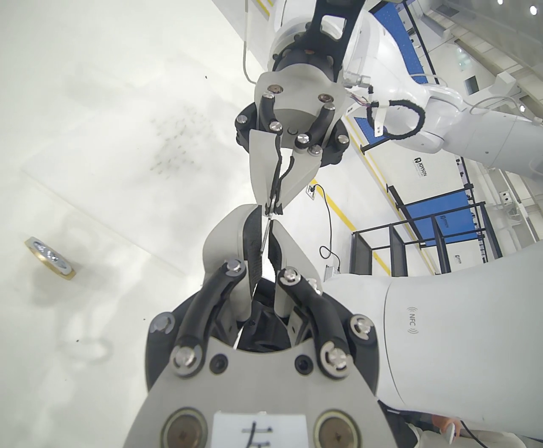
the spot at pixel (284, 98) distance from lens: 0.149 m
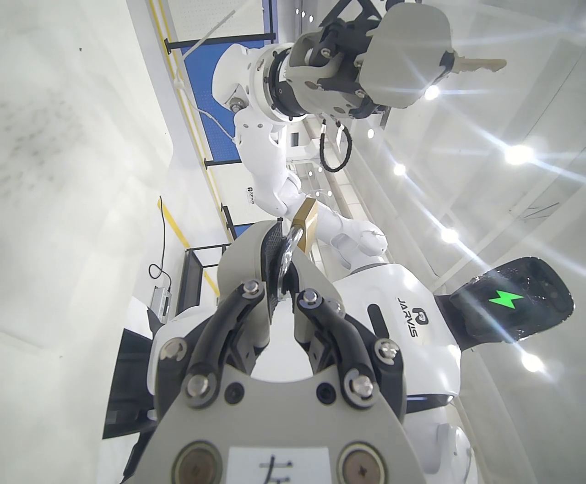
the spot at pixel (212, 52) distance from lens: 2.321 m
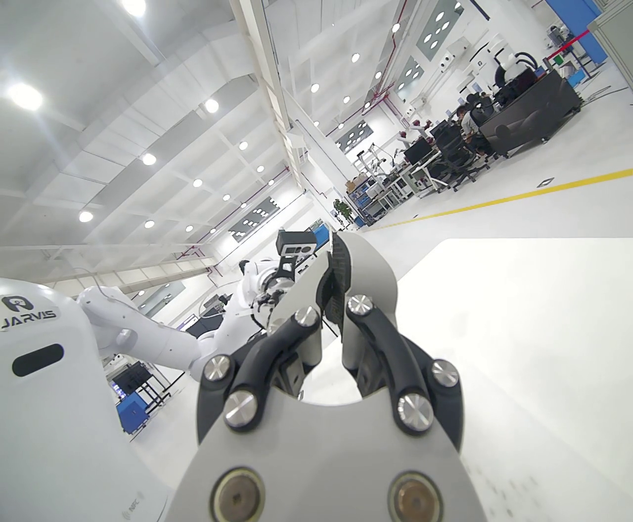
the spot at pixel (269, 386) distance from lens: 0.066 m
